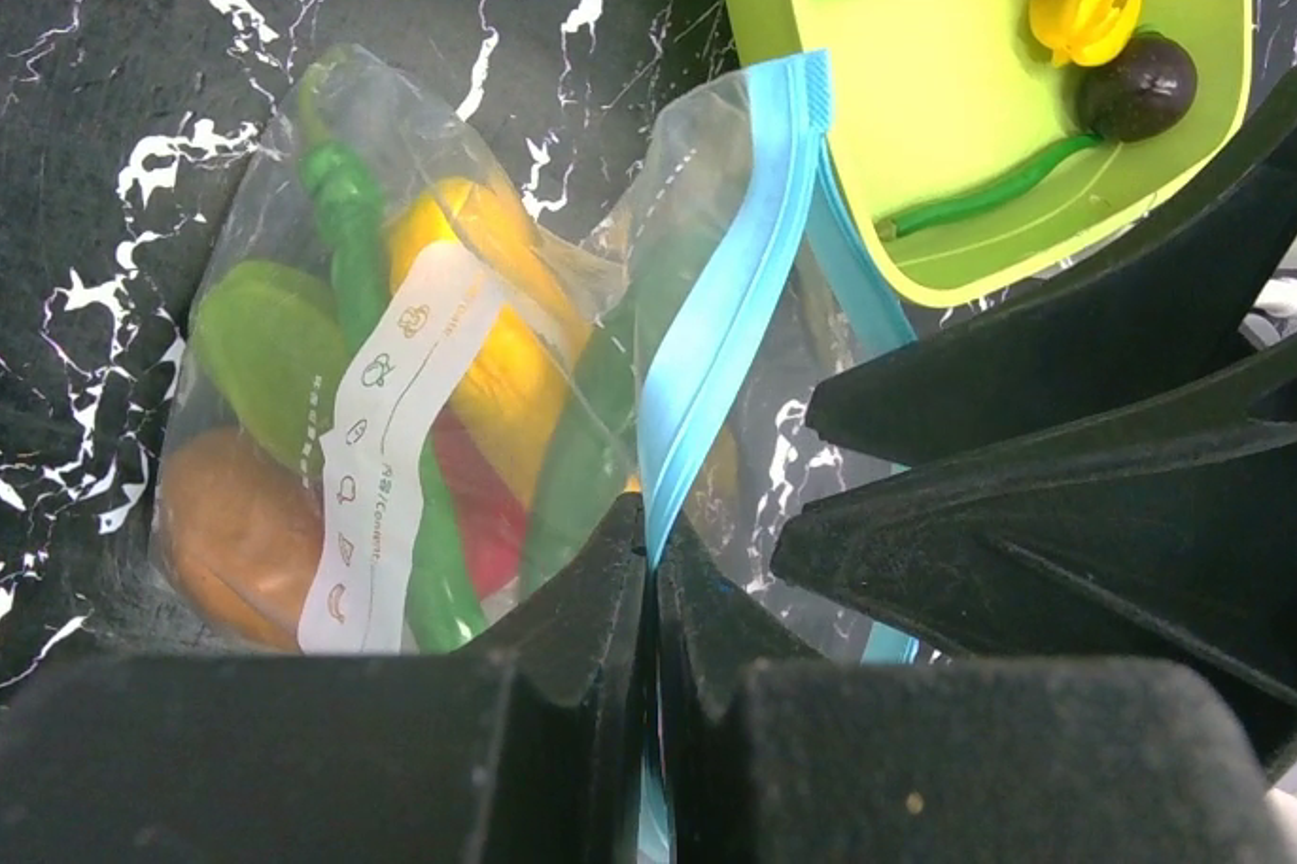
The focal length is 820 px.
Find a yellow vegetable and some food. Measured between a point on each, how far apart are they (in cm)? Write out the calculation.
Yellow vegetable: pixel (1086, 4), depth: about 47.7 cm
Food: pixel (1135, 93), depth: about 50.8 cm
Offset in the image plane: about 6.2 cm
Depth offset = 50.8 - 47.7 = 3.1 cm
Straight-line distance = sqrt(offset in the image plane^2 + depth offset^2) = sqrt(6.2^2 + 3.1^2) = 6.9 cm
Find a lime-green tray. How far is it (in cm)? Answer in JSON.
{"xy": [951, 97], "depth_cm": 48.8}
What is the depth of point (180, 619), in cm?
32.0
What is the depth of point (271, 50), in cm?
31.0
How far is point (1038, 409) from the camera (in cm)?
17.7
